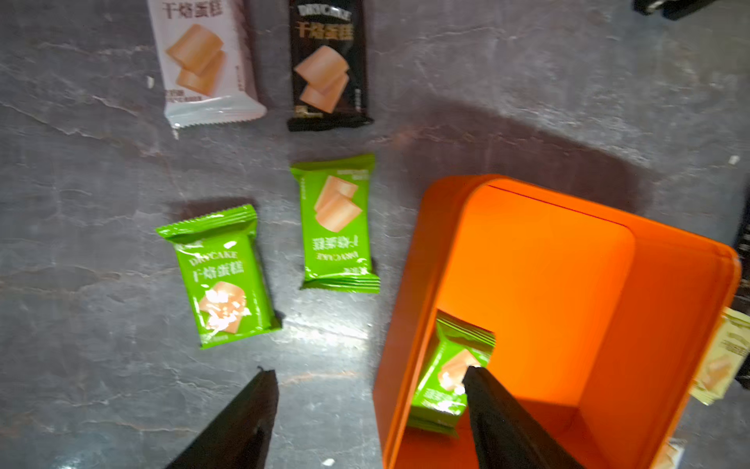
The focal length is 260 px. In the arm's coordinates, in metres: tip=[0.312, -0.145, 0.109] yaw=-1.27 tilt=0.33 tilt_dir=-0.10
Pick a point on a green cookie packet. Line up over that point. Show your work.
Green cookie packet: pixel (462, 346)
Where the gripper would land: (355, 290)
Error right in the image ≈ 0.075 m
Error up in the image ≈ -0.041 m
Image right, in the arm's axes = (cos(yaw), sin(yaw)) = (cos(-1.27), sin(-1.27)) = (0.296, -0.955)
Image up, in the arm's axes = (-sin(yaw), cos(yaw)) = (0.955, 0.296)
Move = error right * image right + error up * image up = 0.075 * (0.296, -0.955) + (-0.041) * (0.955, 0.296) = (-0.017, -0.084) m
Goal = tip + move = (0.312, -0.145) + (-0.017, -0.084) = (0.295, -0.229) m
Length of the move = sqrt((-0.017)^2 + (-0.084)^2) = 0.086 m
Lined up to begin with (within 0.02 m)? 0.086 >= 0.02, so no
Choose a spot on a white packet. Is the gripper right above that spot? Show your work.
White packet: pixel (199, 30)
Where the gripper would land: (355, 290)
Error right in the image ≈ -0.082 m
Error up in the image ≈ 0.144 m
Image right, in the arm's axes = (cos(yaw), sin(yaw)) = (cos(-1.27), sin(-1.27)) = (0.296, -0.955)
Image up, in the arm's axes = (-sin(yaw), cos(yaw)) = (0.955, 0.296)
Move = error right * image right + error up * image up = -0.082 * (0.296, -0.955) + 0.144 * (0.955, 0.296) = (0.113, 0.121) m
Goal = tip + move = (0.312, -0.145) + (0.113, 0.121) = (0.425, -0.024) m
Length of the move = sqrt(0.113^2 + 0.121^2) = 0.166 m
Lined up (within 0.02 m)? 0.166 >= 0.02, so no
